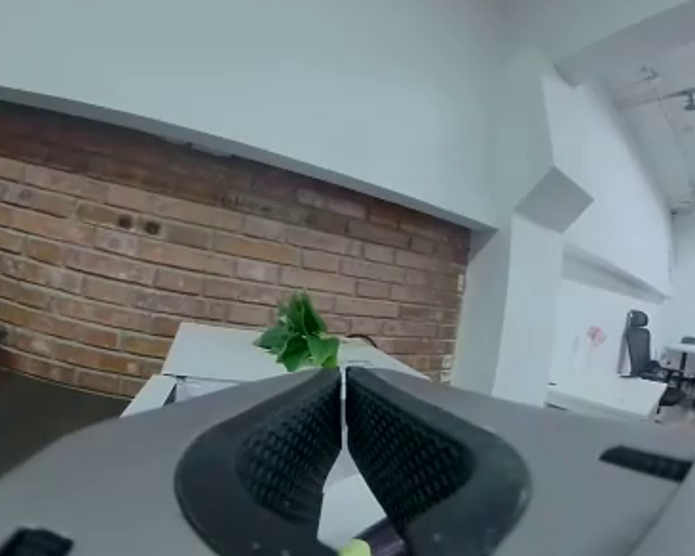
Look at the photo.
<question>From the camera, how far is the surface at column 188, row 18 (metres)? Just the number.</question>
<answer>0.453</answer>
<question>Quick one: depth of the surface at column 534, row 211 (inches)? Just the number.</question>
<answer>36.5</answer>
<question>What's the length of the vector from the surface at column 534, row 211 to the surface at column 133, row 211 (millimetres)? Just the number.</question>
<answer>1253</answer>
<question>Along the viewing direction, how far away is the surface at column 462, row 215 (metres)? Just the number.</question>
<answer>0.851</answer>
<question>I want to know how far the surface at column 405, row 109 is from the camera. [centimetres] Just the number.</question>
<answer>73.4</answer>
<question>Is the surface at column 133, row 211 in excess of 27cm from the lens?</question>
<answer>yes</answer>
